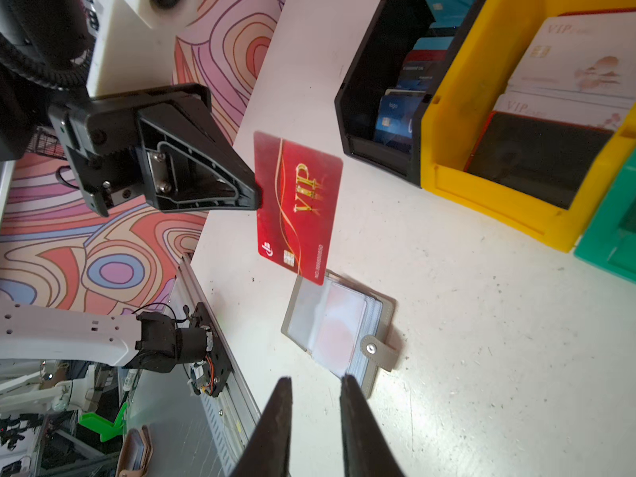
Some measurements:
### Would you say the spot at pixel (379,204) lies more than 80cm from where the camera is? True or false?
False.

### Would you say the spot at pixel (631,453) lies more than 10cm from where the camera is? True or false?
True.

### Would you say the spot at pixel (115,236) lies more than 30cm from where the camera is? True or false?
True.

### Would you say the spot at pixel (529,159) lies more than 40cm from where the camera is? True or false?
False.

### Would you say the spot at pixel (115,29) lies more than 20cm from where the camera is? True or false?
False.

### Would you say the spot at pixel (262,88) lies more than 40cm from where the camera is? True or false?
True.

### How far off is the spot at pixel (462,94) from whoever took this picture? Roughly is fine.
From where the picture was taken, the spot at pixel (462,94) is about 22cm away.

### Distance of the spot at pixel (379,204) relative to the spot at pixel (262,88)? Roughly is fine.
The vector from the spot at pixel (262,88) to the spot at pixel (379,204) has a length of 46cm.

